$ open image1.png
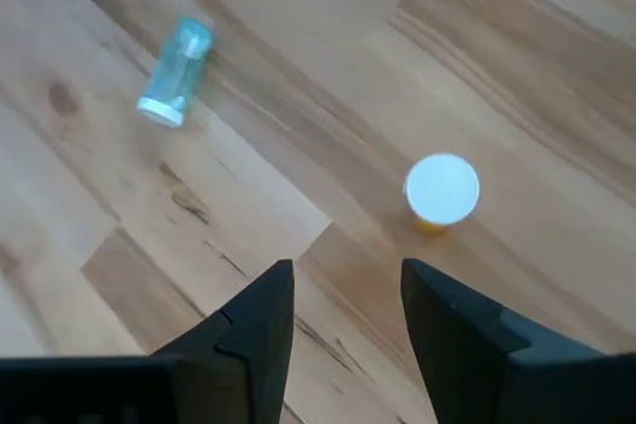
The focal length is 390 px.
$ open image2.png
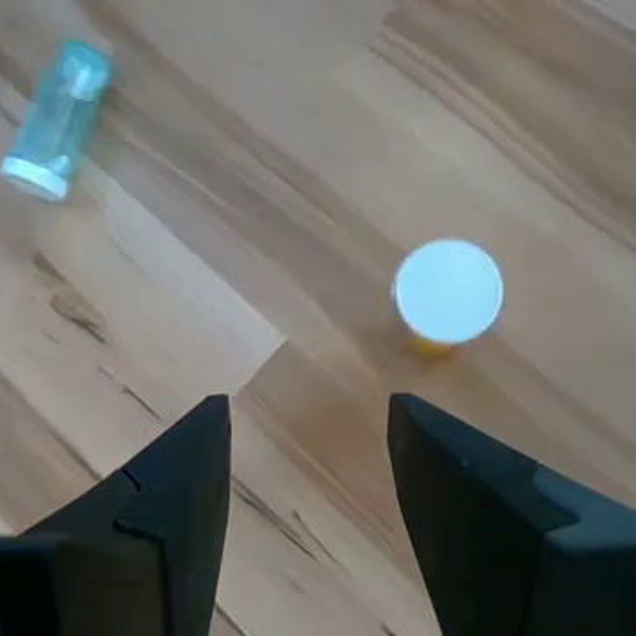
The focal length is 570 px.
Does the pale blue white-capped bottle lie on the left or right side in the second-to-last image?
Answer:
left
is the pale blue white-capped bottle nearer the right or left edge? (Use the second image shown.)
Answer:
left
